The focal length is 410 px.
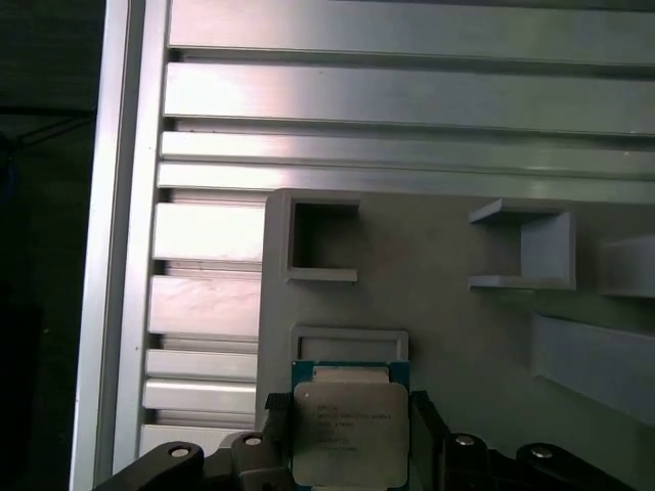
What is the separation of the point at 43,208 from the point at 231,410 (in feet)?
3.799

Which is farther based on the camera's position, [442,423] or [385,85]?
[385,85]

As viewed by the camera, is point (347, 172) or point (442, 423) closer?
point (442, 423)

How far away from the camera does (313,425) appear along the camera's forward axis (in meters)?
0.149

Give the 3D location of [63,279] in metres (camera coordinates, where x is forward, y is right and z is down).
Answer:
(1.084, -0.705, 0.081)

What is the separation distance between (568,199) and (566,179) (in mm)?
11

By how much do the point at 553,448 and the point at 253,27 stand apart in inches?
9.43

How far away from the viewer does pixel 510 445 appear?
206 millimetres

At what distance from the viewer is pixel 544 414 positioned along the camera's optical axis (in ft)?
0.680

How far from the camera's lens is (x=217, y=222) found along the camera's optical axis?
222 millimetres

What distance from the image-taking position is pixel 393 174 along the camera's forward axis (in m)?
0.223

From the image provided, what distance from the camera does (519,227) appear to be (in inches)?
8.37

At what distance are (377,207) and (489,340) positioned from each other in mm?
90

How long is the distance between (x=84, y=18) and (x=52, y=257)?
0.680m

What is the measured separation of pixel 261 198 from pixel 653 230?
0.691 ft

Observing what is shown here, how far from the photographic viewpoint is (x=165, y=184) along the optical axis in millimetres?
225

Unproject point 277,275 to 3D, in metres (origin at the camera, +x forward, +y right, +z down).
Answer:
(0.212, -0.025, 0.014)

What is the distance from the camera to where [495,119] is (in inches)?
8.82

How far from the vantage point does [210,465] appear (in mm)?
104

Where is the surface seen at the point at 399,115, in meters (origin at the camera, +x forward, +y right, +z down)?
(0.225, 0.041, -0.075)
